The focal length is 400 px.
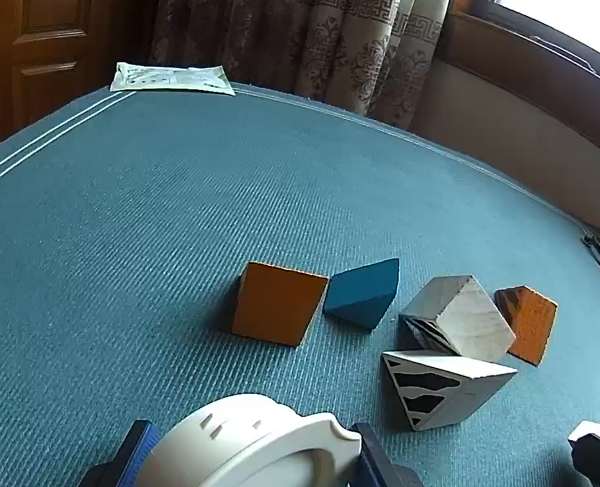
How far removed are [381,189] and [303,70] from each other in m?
0.480

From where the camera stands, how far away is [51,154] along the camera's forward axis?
251 mm

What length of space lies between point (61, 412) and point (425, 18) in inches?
30.49

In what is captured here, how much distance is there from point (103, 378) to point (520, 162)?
2.333 feet

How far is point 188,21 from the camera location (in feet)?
2.454

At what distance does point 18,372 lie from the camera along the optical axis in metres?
0.114

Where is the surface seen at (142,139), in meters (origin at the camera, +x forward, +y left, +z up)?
(0.297, 0.124, 0.090)

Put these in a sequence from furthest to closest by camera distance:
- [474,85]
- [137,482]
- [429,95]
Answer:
[429,95] > [474,85] > [137,482]

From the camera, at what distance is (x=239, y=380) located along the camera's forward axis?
143 mm

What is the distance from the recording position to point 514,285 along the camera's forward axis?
0.270 meters

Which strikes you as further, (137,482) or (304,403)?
(304,403)

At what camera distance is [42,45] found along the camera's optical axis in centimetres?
70.7

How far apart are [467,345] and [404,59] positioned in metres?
0.656

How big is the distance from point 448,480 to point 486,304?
7.9 cm

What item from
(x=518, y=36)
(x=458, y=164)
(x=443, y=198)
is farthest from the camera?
(x=518, y=36)

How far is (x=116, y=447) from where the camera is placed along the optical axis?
106mm

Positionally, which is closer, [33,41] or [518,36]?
[518,36]

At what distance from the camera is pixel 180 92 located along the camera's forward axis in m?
0.420

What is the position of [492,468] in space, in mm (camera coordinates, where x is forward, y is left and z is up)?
(137, -88, -92)

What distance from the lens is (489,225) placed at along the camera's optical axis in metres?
0.343

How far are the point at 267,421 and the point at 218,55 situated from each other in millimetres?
834

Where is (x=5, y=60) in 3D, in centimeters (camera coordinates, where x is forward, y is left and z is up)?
(65.5, 63.8, 47.3)

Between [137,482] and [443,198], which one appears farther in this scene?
[443,198]
